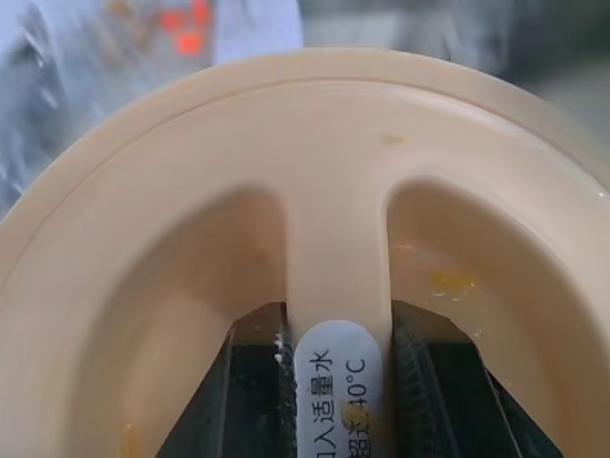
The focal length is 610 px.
Which is closer: point [419, 31], point [514, 152]? point [514, 152]
the depth at point [291, 57], in meters? Number only. 0.117
Which object, point [109, 444] or point [184, 26], has more distance to the camera? point [184, 26]
Looking at this photo, what's the depth of point [95, 216], in meters? Number only. 0.102
Find the distance between point [72, 449] and the camera. (in meters) Number only. 0.093
Point [95, 216] is how far from point [419, 31], in meters? Number only. 0.576
Distance of point [109, 444] relative to point [291, 57], in meters? Number only. 0.078
